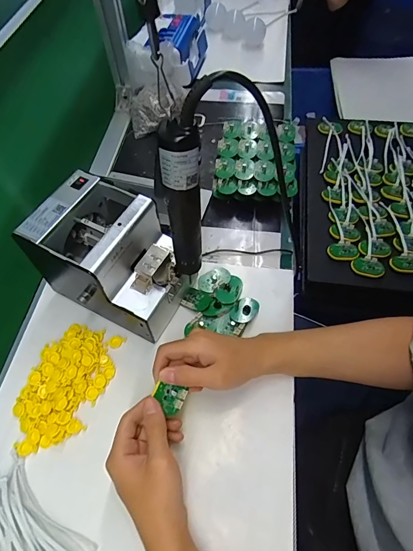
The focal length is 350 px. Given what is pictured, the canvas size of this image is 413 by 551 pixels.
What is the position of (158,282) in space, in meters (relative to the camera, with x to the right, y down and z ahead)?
(-0.060, 0.009, 0.444)

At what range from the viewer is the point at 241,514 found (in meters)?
0.385

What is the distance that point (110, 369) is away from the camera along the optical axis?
471mm

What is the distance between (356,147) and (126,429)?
73.1 cm

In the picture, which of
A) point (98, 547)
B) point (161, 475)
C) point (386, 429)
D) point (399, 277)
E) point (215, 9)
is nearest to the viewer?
point (161, 475)

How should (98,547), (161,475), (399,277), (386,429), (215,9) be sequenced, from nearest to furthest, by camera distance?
(161,475), (98,547), (386,429), (399,277), (215,9)

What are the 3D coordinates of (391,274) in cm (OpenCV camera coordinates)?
(32.5, -0.2, 61.8)

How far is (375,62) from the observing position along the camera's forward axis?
1.127 m

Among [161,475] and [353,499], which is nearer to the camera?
[161,475]

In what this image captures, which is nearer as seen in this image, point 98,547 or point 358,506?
point 98,547

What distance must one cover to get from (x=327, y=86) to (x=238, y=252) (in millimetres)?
892

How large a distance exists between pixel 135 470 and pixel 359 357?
0.288m

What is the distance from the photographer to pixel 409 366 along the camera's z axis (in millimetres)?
442

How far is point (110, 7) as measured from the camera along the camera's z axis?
0.647m

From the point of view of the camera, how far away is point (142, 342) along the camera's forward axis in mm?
501

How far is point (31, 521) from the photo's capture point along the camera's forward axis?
379 millimetres

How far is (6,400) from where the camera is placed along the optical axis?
18.24 inches

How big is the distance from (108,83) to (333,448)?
806 mm

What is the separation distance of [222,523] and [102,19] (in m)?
0.826

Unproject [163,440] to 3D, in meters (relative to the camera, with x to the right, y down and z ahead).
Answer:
(-0.043, 0.165, 0.352)

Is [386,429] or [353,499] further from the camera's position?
[386,429]

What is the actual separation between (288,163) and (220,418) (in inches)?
16.70

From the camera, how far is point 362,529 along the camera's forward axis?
39.8cm
